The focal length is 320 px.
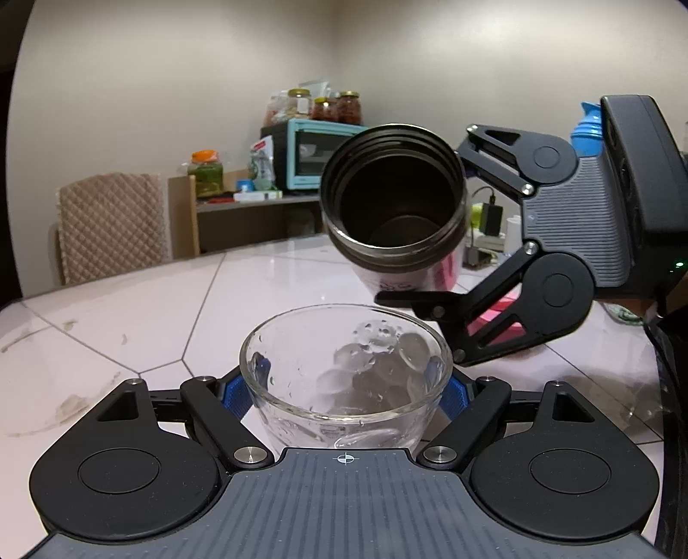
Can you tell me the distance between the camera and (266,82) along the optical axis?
4.081ft

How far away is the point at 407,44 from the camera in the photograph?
110.0cm

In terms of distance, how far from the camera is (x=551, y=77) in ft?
2.449

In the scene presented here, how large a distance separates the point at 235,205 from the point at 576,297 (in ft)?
3.379

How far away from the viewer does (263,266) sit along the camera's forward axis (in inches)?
20.16

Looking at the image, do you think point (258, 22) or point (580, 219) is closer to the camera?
point (580, 219)

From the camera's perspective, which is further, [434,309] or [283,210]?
[283,210]

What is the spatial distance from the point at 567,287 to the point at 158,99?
1.396 m

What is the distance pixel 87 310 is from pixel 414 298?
0.408 meters

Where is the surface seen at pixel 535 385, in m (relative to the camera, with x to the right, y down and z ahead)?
(0.151, 0.082, 0.216)

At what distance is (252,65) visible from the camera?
3.836 feet

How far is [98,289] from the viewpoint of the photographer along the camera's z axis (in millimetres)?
396

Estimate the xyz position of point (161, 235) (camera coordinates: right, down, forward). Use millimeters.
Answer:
(-674, -172, 1049)

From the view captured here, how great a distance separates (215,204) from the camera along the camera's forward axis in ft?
3.141

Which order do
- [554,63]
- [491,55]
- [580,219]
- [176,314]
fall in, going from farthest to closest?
[491,55], [554,63], [176,314], [580,219]

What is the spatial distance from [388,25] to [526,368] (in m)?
1.537

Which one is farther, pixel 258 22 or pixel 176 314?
pixel 258 22

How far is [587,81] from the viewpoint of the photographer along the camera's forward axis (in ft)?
2.177

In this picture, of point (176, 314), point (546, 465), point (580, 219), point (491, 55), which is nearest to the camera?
point (546, 465)

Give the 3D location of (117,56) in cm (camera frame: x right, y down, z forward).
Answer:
(-88.4, -88.0, 77.8)

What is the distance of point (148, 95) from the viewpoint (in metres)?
0.935

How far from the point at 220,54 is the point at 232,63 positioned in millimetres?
72

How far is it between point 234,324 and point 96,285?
0.304 metres
